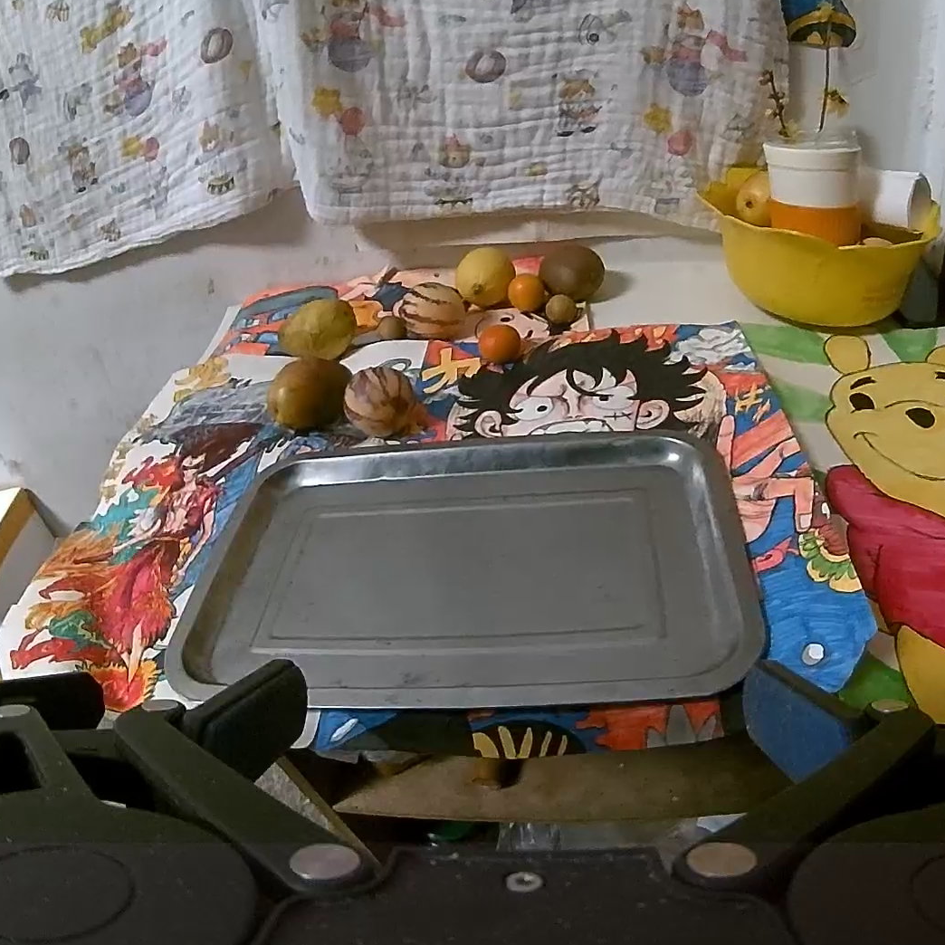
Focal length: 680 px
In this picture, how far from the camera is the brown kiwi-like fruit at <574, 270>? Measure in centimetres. 59 cm.
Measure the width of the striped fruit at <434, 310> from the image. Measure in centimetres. 6 cm.
